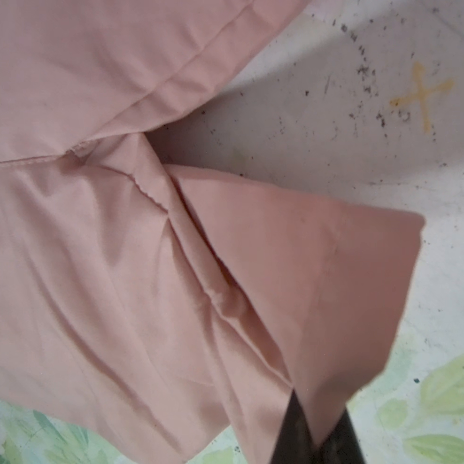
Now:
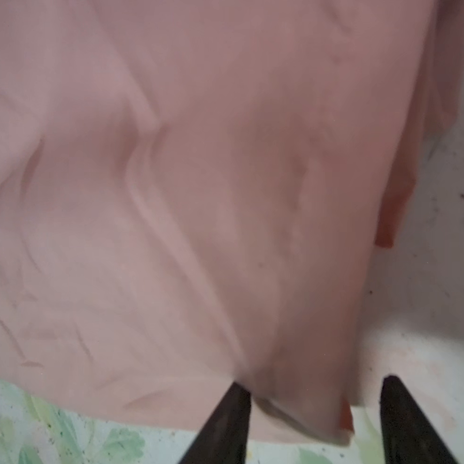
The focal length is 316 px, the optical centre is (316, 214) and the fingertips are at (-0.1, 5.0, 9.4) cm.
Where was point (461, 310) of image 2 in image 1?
[364, 196]
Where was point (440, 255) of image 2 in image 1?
[344, 161]
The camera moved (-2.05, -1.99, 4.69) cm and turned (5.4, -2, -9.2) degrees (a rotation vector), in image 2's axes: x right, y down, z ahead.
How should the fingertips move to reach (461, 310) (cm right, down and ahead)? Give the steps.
In image 1: (364, 196)
Lens distortion: small
With the camera's turn undone = (364, 196) rotated by (-5.4, 2, 9.2) degrees = (375, 235)
Shift in x = 375 - 461 = -86 px
Pixels from centre = 375 - 316 = 59 px
Depth = (focal length * move right - pixels from centre * move ahead) / shift = (316 * (-2.05) - 59 * 4.69) / (-86) = (-647.8 - 276.71) / (-86) = -924.51 / (-86) = 10.8 cm
Right of the camera ~ 5.0 cm
Down from the camera ~ 3.1 cm
From the fingertips = (right, down, depth) - fingertips = (5.0, 3.1, 10.8) - (-0.1, 5.0, 9.4) = (5.1, -1.9, 1.4) cm
Between the fingers? no
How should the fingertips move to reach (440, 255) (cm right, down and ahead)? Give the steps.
In image 1: (344, 161)
Lens distortion: small
With the camera's turn undone = (344, 161) rotated by (-5.4, 2, 9.2) degrees = (360, 197)
Shift in x = 360 - 440 = -80 px
Pixels from centre = 360 - 316 = 44 px
Depth = (focal length * move right - pixels from centre * move ahead) / shift = (316 * (-2.05) - 44 * 4.69) / (-80) = (-647.8 - 206.36) / (-80) = -854.16 / (-80) = 10.7 cm
Right of the camera = (x - centre x) * depth / focal length = (440 - 316) * 10.7 / 316 = 4.2 cm
Down from the camera = (y - centre y) * depth / focal length = (255 - 214) * 10.7 / 316 = 1.4 cm
From the fingertips = (right, down, depth) - fingertips = (4.2, 1.4, 10.7) - (-0.1, 5.0, 9.4) = (4.3, -3.6, 1.3) cm
Between the fingers? no
